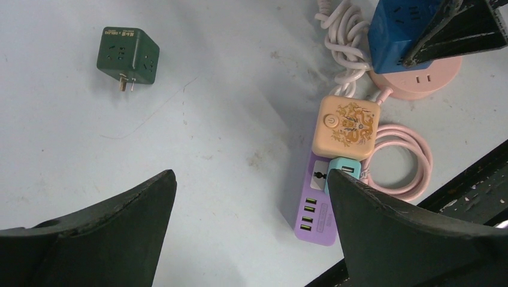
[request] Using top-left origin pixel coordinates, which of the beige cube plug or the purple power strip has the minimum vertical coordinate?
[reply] The beige cube plug.
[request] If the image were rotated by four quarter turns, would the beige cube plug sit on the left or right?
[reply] Right.
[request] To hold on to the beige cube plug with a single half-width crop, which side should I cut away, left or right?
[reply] Left.
